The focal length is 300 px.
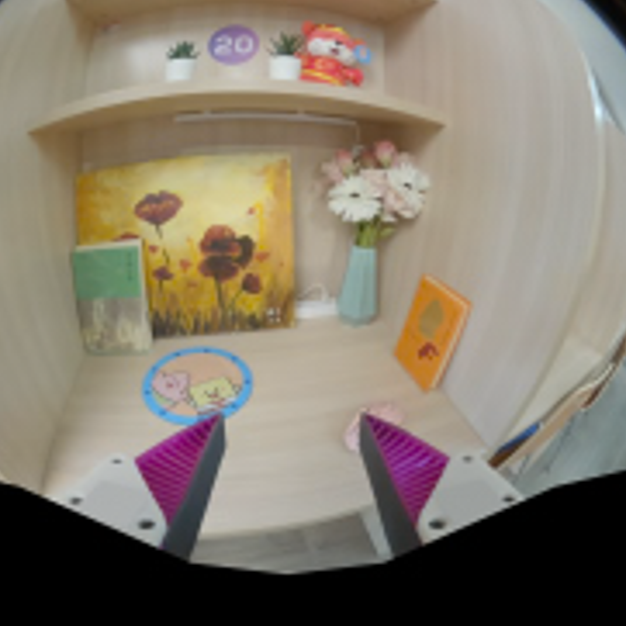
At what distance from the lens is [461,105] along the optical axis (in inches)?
15.00

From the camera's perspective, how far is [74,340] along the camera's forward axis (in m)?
0.499

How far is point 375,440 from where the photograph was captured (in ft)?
0.401

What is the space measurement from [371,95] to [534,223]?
0.311 m

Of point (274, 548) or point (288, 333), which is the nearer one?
point (288, 333)

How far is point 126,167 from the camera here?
50.2 cm

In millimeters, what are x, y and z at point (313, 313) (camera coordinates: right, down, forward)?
(1, 0, 769)

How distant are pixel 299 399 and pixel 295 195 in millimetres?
461

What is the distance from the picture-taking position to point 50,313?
0.402 m

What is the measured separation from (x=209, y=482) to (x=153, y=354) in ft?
1.874

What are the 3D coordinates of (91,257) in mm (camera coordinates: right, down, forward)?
(-459, -112, 500)

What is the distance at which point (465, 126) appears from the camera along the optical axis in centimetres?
39.3

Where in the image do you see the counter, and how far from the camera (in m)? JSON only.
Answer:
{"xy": [288, 399], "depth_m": 0.525}

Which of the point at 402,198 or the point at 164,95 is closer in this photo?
the point at 164,95

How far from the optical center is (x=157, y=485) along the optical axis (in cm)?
8.0

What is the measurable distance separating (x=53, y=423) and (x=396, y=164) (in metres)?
0.841

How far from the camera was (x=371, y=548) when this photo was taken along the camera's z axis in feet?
2.791

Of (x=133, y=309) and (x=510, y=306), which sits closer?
(x=510, y=306)
